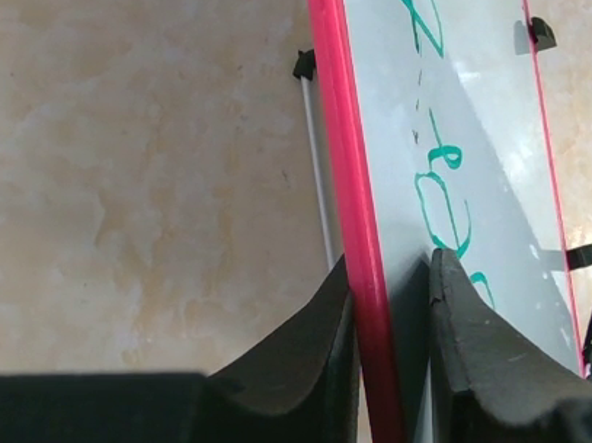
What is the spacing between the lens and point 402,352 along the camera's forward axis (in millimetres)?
119

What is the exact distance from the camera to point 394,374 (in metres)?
0.12

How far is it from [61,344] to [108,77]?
5.23 inches

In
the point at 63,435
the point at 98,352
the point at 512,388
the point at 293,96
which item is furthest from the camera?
the point at 293,96

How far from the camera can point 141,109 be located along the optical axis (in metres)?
0.34

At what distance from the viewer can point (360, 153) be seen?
11.8 centimetres

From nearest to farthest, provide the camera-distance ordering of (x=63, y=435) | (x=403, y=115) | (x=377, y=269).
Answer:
(x=63, y=435) → (x=377, y=269) → (x=403, y=115)

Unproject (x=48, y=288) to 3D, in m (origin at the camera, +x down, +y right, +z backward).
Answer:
(0.031, -0.115, -0.321)

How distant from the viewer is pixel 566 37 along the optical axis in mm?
418

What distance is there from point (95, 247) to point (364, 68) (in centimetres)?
23.4

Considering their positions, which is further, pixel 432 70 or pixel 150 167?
pixel 150 167

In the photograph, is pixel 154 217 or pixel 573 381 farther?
pixel 154 217

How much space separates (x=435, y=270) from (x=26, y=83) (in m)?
0.26

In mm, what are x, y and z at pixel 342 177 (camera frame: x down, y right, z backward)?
(-8, 9, -118)

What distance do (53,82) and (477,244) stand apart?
234 millimetres

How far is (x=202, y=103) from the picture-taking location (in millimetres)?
346

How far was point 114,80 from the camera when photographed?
0.33 metres

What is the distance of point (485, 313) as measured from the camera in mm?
104

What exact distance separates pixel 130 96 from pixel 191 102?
30mm

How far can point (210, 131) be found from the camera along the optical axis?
13.61 inches

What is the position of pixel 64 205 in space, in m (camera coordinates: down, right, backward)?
(-0.008, -0.110, -0.325)

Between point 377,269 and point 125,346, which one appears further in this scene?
point 125,346

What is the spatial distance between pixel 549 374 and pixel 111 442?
6.1 centimetres
